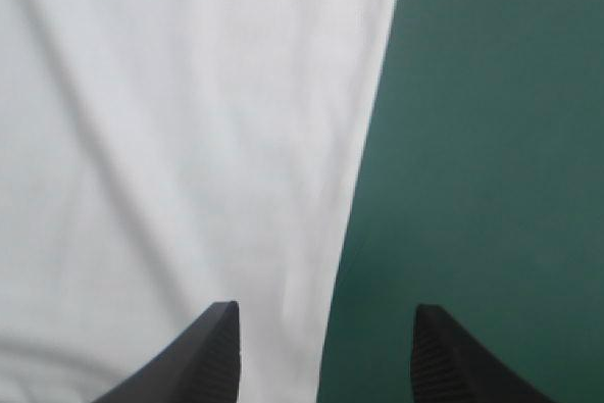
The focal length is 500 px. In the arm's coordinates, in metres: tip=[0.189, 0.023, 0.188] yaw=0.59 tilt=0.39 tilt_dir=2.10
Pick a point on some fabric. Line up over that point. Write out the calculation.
Fabric: at (181, 126)
Going straight down, the gripper lands at: (317, 283)
Error right in the image ~ -0.061 m
Error up in the image ~ 0.070 m
Image right, in the arm's axes = (cos(yaw), sin(yaw)) = (cos(0.59), sin(0.59)) = (0.831, 0.556)
Image up, in the arm's axes = (-sin(yaw), cos(yaw)) = (-0.556, 0.831)
Move = error right * image right + error up * image up = -0.061 * (0.831, 0.556) + 0.070 * (-0.556, 0.831) = (-0.090, 0.024) m
Goal = tip + move = (0.189, 0.023) + (-0.090, 0.024) = (0.099, 0.047) m
Length of the move = sqrt((-0.090)**2 + 0.024**2) = 0.093 m
Lined up before the move (within 0.02 m)? 0.093 >= 0.02, so no
